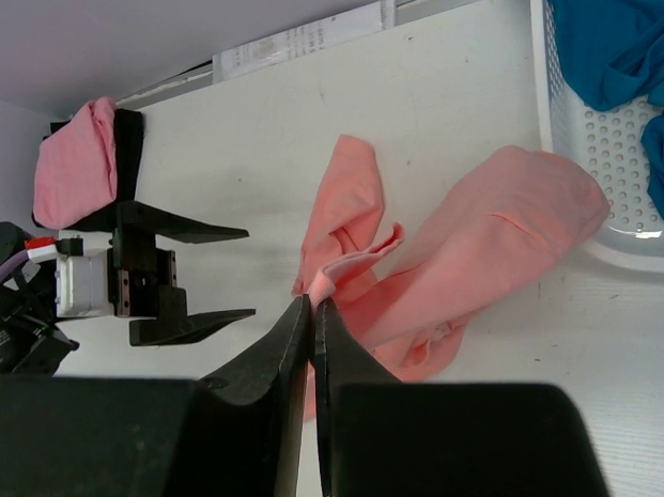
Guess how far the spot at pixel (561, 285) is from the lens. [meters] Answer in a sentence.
From the viewpoint of this photo, the spot at pixel (561, 285) is 0.408 metres away.
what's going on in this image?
A black gripper is pinching a crumpled salmon-pink cloth on a white table, with another gripper at the left, a folded pink and black stack behind it, and a white basket of teal fabric at the right.
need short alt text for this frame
Wrist-camera view of a gripper holding a salmon-pink cloth over a white table.
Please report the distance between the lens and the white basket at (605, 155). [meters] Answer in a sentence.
From the viewpoint of this photo, the white basket at (605, 155) is 0.398 metres away.
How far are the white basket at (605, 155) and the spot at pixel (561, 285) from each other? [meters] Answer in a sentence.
Taking depth into account, the white basket at (605, 155) and the spot at pixel (561, 285) are 0.131 metres apart.
